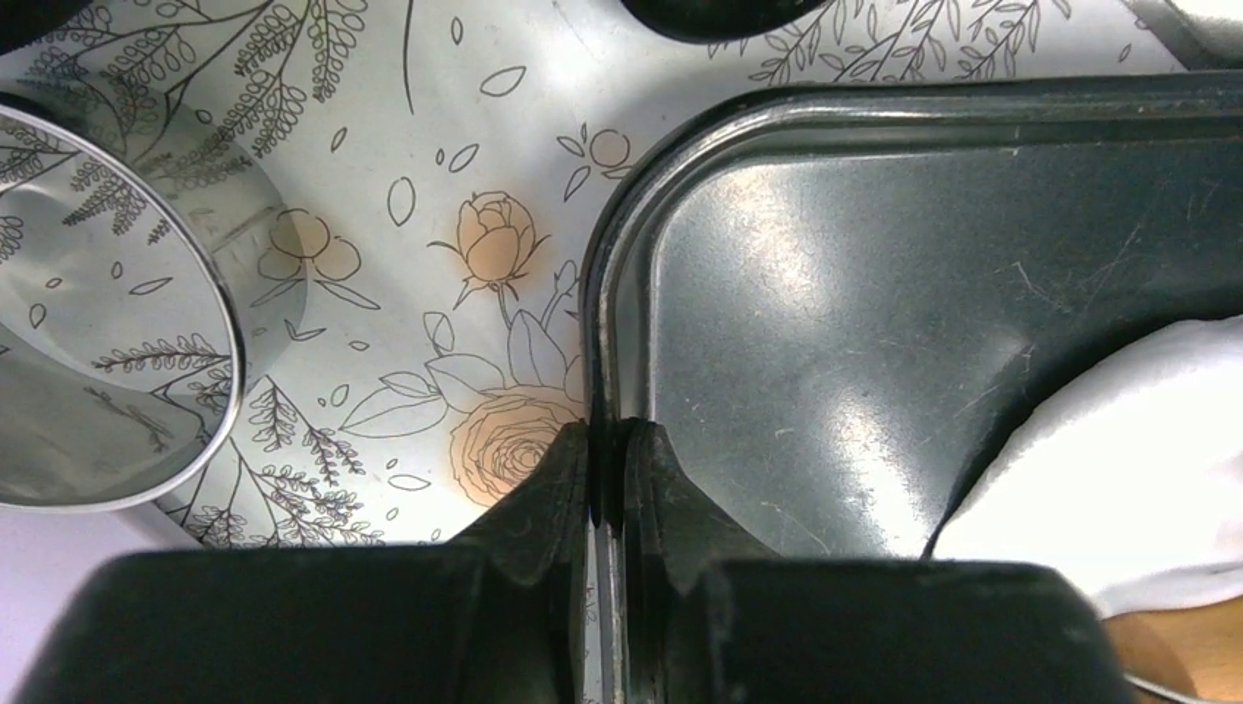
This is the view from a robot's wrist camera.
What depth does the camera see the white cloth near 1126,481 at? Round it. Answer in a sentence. The white cloth near 1126,481 is at a depth of 7 inches.
